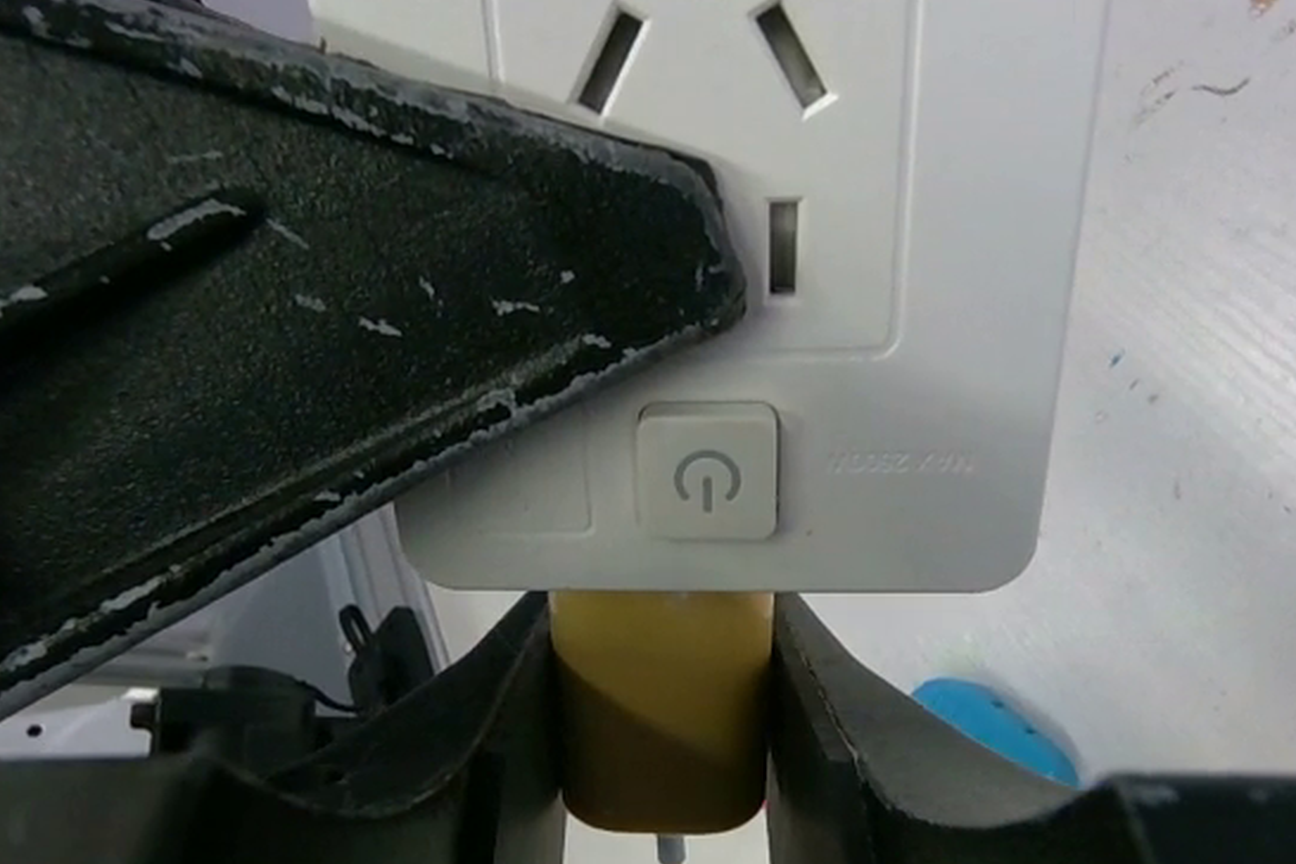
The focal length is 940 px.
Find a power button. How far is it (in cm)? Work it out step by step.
Location: (708, 454)
Opposite edges: (637, 471), (777, 471)
Size in pixels = 777 - 637 = 140 px
True size ≈ 1.2 cm
Distance = focal length × true size / size in pixels = 940 × 1.2 / 140 = 8.1 cm
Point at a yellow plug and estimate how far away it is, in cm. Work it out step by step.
Location: (661, 668)
Opposite edges: (564, 712), (766, 715)
Size in pixels = √((766 - 564)² + (715 - 712)²) = 202 px
True size ≈ 2.0 cm
Distance = focal length × true size / size in pixels = 940 × 2.0 / 202 = 9.3 cm
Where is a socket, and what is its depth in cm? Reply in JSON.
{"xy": [881, 74], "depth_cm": 6.8}
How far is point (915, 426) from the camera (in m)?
0.079
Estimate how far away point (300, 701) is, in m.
0.441
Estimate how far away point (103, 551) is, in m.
0.071
